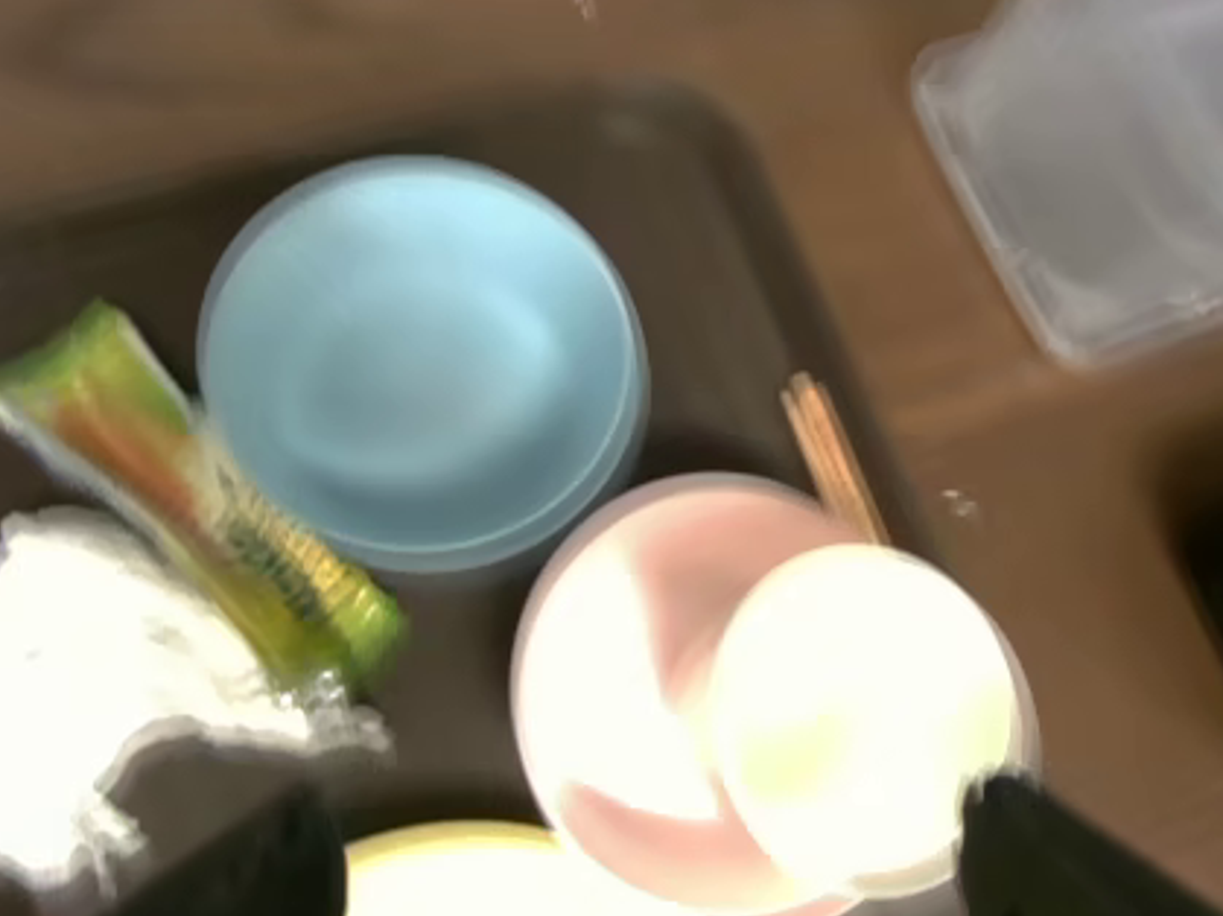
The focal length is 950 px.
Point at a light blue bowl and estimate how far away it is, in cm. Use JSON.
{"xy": [427, 371], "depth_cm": 30.9}
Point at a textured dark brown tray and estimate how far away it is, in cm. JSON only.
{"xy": [626, 153], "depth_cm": 34.6}
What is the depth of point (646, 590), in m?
0.267
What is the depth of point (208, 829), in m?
0.265
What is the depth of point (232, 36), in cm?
33.2
